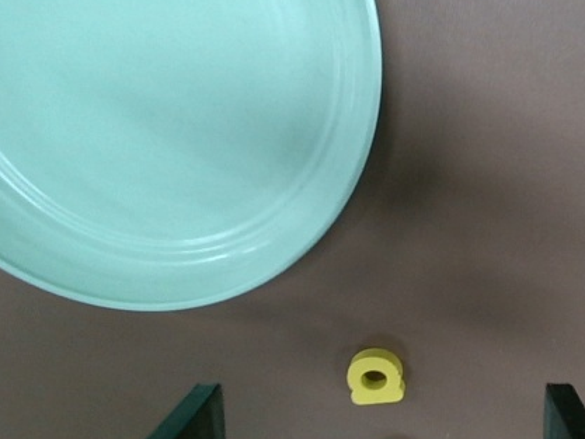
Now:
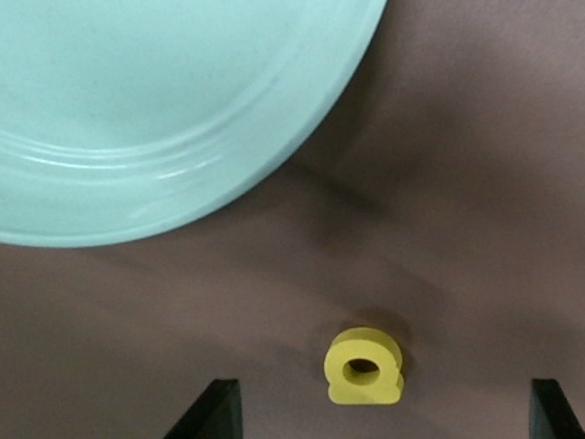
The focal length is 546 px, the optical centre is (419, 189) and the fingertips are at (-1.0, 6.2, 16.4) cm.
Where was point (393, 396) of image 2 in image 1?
[398, 396]
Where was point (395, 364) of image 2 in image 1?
[397, 373]
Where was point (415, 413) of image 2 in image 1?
[416, 407]
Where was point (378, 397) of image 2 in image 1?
[386, 398]
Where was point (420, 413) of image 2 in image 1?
[419, 407]
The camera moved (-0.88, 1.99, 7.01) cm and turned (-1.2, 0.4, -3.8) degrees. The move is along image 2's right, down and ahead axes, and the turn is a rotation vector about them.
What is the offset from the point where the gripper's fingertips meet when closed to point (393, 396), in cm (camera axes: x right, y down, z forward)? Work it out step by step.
In image 1: (398, 396)
Lens distortion: small, but the point shifts too little to triangulate reliably
Depth by eye ≈ 17.7 cm
Right of the camera = (x - centre x) × depth / focal length = (393 - 419) × 17.7 / 546 = -0.8 cm
Down from the camera = (y - centre y) × depth / focal length = (396 - 189) × 17.7 / 546 = 6.7 cm
Offset = (right, down, depth) - fingertips = (-0.8, 6.7, 17.7) - (-1.0, 6.2, 16.4) = (0.2, 0.5, 1.3) cm
Between the fingers? maybe
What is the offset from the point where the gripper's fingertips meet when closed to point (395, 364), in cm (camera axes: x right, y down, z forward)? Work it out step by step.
In image 1: (397, 373)
Lens distortion: small, but the point shifts too little to triangulate reliably
Depth by eye ≈ 17.4 cm
Right of the camera = (x - centre x) × depth / focal length = (395 - 419) × 17.4 / 546 = -0.8 cm
Down from the camera = (y - centre y) × depth / focal length = (364 - 189) × 17.4 / 546 = 5.6 cm
Offset = (right, down, depth) - fingertips = (-0.8, 5.6, 17.4) - (-1.0, 6.2, 16.4) = (0.2, -0.6, 1.0) cm
Between the fingers? maybe
